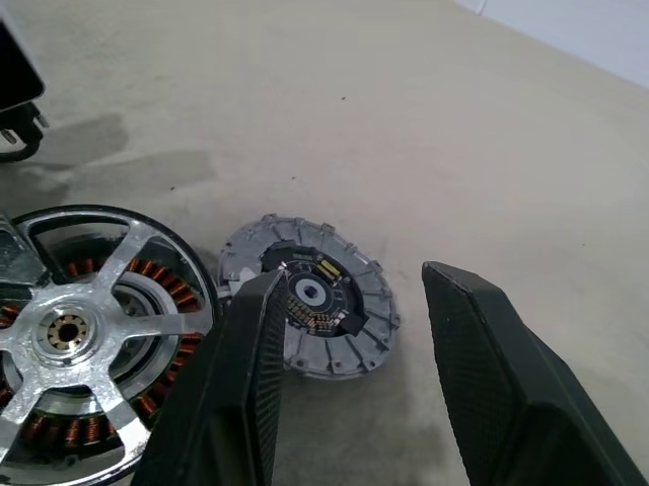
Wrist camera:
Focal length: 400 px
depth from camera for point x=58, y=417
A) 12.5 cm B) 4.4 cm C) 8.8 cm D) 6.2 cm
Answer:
A
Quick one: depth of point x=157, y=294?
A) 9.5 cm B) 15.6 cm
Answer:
B
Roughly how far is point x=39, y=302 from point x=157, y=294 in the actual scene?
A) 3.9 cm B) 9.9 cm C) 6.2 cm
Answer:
A
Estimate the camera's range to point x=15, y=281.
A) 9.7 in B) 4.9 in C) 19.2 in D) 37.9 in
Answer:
B
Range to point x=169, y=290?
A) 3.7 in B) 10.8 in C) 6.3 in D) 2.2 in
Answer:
C
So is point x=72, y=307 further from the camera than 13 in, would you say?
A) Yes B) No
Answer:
B
